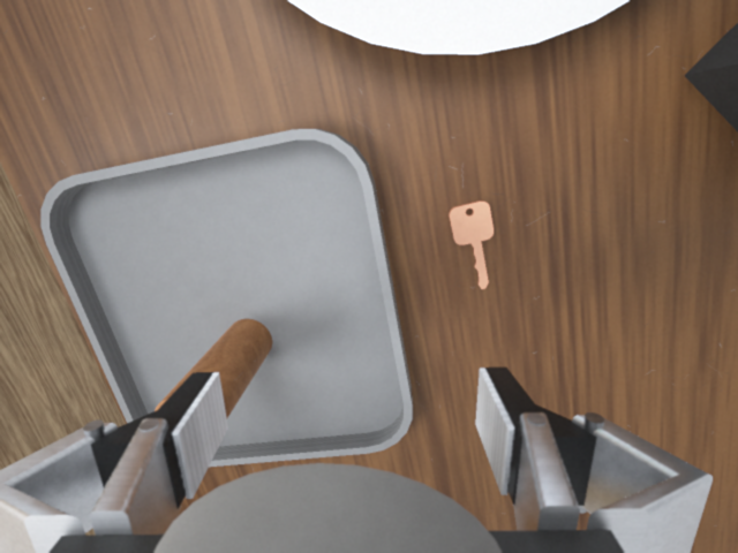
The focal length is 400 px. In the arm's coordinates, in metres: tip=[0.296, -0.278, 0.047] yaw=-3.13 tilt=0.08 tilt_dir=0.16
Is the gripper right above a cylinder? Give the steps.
Cylinder: at (234, 360)
Where the gripper would land: (370, 302)
Error right in the image ≈ -0.063 m
Error up in the image ≈ -0.013 m
Image right, in the arm's axes = (cos(yaw), sin(yaw)) = (cos(-3.13), sin(-3.13)) = (-1.000, -0.012)
Image up, in the arm's axes = (-sin(yaw), cos(yaw)) = (0.012, -1.000)
Move = error right * image right + error up * image up = -0.063 * (-1.000, -0.012) + (-0.013) * (0.012, -1.000) = (0.063, 0.014) m
Target = tip + move = (0.296, -0.278) + (0.063, 0.014) = (0.359, -0.264) m
Distance to move = sqrt(0.063^2 + 0.014^2) = 0.065 m
Lined up (within 0.02 m)? 0.065 >= 0.02, so no
